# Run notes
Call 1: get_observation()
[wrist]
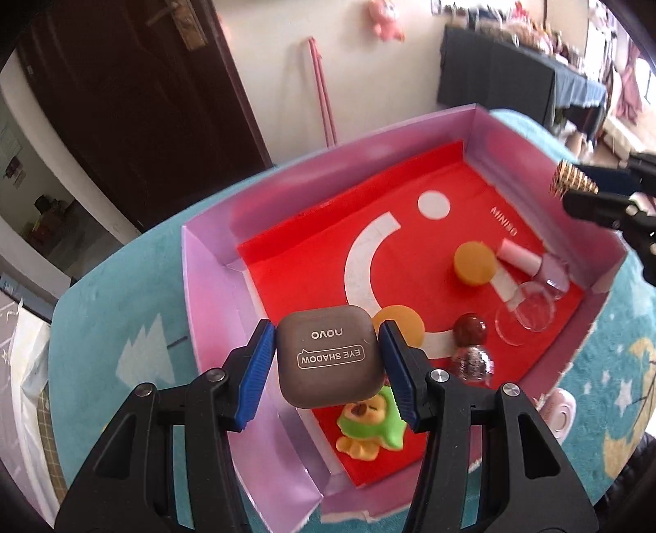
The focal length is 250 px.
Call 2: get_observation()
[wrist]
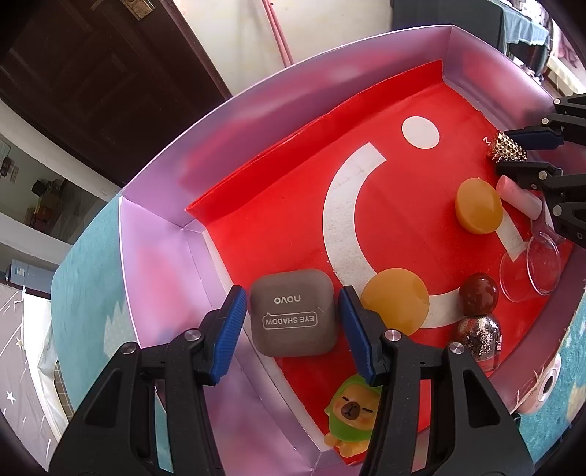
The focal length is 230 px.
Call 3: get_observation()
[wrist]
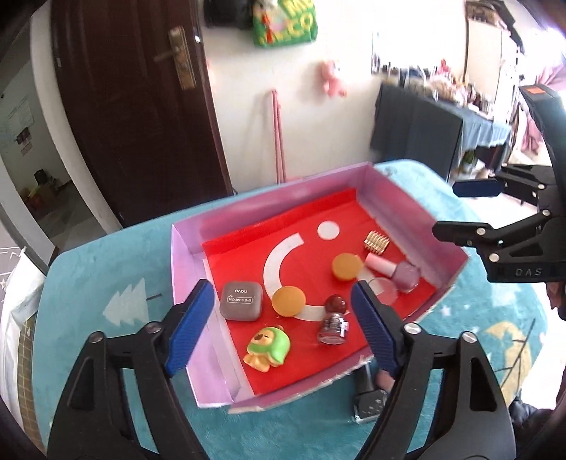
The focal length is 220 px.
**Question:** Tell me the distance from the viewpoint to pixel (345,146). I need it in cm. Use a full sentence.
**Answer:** Seen from the camera, pixel (345,146) lies at a depth of 143.2 centimetres.

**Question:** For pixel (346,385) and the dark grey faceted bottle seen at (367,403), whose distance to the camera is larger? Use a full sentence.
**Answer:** Of pixel (346,385) and the dark grey faceted bottle seen at (367,403), the camera is farther from pixel (346,385).

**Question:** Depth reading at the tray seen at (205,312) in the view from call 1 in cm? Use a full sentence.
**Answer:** The distance between the lens and the tray seen at (205,312) in the view from call 1 is 14.6 centimetres.

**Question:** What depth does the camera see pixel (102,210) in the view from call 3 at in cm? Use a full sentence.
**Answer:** Pixel (102,210) in the view from call 3 lies at roughly 107.1 centimetres from the camera.

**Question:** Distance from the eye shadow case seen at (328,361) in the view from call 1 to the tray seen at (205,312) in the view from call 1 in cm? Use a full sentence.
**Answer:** Measured point to point, the tray seen at (205,312) in the view from call 1 and the eye shadow case seen at (328,361) in the view from call 1 are 9.3 centimetres apart.

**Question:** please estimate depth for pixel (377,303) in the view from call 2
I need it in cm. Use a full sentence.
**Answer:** The distance from the camera to pixel (377,303) in the view from call 2 is 10.4 centimetres.

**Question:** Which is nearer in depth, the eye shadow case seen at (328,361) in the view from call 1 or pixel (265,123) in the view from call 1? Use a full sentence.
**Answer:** Looking at the eye shadow case seen at (328,361) in the view from call 1 and pixel (265,123) in the view from call 1, what sits nearer the lens is the eye shadow case seen at (328,361) in the view from call 1.

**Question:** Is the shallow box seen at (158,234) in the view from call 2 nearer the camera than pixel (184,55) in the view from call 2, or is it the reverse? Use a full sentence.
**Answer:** Comparing the shallow box seen at (158,234) in the view from call 2 and pixel (184,55) in the view from call 2, the smaller distance from the camera belongs to the shallow box seen at (158,234) in the view from call 2.

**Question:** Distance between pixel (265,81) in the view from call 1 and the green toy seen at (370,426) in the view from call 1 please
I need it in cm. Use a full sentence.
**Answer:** Measured in 3D, the distance from pixel (265,81) in the view from call 1 to the green toy seen at (370,426) in the view from call 1 is 115.7 centimetres.

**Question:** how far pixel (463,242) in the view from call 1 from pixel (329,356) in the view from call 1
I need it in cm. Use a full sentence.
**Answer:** Pixel (329,356) in the view from call 1 lies at a distance from pixel (463,242) in the view from call 1 of about 16.3 centimetres.

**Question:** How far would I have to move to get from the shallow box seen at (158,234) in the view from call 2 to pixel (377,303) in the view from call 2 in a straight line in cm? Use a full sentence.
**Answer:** The 3D distance between the shallow box seen at (158,234) in the view from call 2 and pixel (377,303) in the view from call 2 comes to 14.0 centimetres.

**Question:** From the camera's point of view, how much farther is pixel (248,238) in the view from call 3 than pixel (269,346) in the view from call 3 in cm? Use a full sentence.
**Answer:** The camera's distance to pixel (248,238) in the view from call 3 is greater than its distance to pixel (269,346) in the view from call 3 by 12.7 centimetres.

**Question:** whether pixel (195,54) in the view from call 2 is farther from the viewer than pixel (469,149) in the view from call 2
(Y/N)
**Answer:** Y

